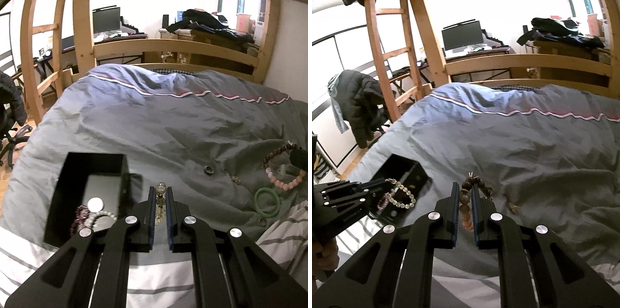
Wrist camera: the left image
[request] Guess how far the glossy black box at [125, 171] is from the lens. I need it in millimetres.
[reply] roughly 240 millimetres
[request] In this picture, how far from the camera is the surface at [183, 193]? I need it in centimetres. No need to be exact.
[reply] roughly 26 centimetres
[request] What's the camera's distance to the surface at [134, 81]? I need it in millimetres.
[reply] roughly 482 millimetres
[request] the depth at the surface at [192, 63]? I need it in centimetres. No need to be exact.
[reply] roughly 76 centimetres
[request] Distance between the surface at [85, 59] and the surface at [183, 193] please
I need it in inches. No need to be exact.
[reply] roughly 30 inches
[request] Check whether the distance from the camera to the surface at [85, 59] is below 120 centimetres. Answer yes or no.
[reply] yes
